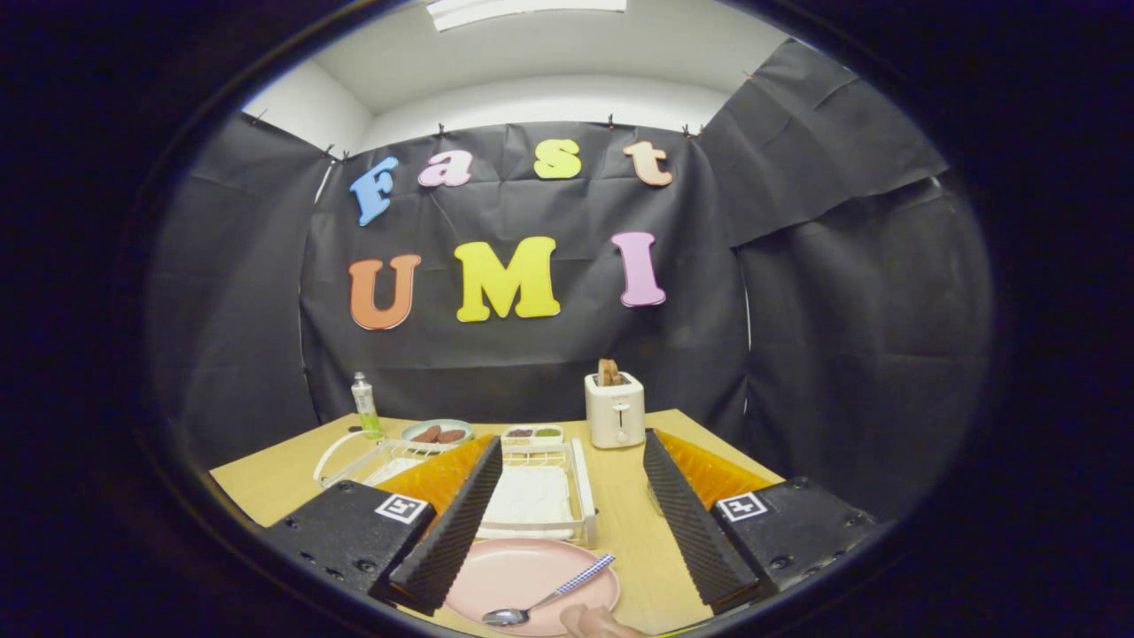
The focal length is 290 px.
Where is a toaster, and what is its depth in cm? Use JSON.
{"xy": [616, 401], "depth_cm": 58.4}
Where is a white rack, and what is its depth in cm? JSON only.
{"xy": [395, 455], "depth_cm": 46.6}
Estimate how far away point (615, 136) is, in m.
0.98
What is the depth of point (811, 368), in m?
0.62
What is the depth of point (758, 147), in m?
0.65
